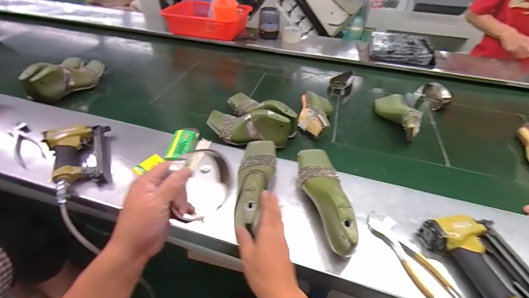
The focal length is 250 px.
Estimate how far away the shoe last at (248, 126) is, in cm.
69.9
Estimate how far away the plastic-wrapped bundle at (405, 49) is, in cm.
110.7
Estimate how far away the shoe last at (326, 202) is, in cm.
49.5
